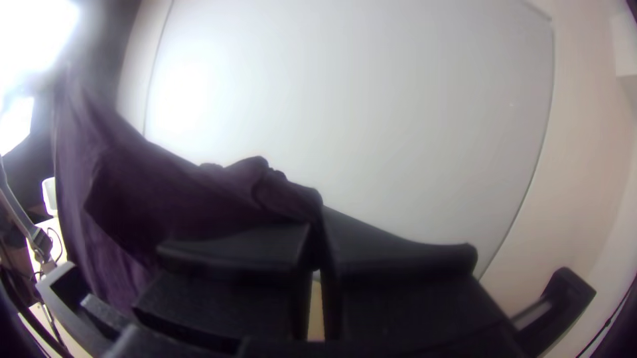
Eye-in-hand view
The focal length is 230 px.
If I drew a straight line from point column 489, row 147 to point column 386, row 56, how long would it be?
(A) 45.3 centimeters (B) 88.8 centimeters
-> A
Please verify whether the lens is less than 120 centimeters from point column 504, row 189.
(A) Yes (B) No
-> A
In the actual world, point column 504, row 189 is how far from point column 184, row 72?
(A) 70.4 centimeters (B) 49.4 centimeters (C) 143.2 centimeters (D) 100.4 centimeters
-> C
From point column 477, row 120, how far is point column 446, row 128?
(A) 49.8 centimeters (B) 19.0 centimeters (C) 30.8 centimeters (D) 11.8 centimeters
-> D
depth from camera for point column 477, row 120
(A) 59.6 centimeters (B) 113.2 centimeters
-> A
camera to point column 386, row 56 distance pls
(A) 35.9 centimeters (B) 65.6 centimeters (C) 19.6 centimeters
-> B
